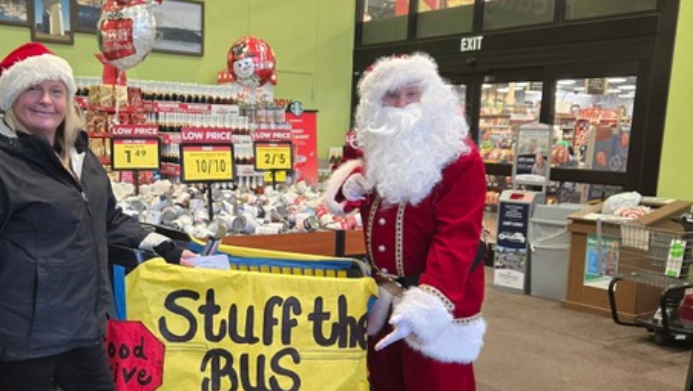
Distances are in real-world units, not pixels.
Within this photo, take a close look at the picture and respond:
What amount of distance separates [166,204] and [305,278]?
1.69m

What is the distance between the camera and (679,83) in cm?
673

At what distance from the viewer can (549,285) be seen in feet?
21.8

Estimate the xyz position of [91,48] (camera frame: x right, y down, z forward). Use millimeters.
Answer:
(-3094, -1782, 8282)

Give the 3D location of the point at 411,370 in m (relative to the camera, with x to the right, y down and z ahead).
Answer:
(0.22, 0.59, 2.32)

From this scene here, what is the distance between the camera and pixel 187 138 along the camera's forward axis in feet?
12.6

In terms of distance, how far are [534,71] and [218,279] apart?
21.6 feet

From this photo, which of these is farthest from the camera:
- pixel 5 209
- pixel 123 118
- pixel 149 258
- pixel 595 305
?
pixel 595 305

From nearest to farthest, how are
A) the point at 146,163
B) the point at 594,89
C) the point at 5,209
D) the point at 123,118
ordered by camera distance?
the point at 5,209, the point at 146,163, the point at 123,118, the point at 594,89

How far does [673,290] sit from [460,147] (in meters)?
3.59

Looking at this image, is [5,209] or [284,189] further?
[284,189]

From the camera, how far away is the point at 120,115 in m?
4.47

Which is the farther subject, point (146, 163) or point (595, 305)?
point (595, 305)

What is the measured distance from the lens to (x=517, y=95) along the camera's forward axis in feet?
27.6

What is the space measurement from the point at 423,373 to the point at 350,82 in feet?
28.6

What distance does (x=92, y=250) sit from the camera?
1968 millimetres

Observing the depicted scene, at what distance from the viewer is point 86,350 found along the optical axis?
1.98 m

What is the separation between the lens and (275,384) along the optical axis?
2236 millimetres

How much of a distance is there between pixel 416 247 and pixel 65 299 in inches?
44.6

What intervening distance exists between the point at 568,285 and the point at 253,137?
328cm

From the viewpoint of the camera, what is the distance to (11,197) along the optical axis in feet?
5.76

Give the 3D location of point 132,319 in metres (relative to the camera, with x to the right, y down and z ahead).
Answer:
(-0.69, 0.40, 2.18)

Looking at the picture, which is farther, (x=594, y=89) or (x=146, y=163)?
(x=594, y=89)
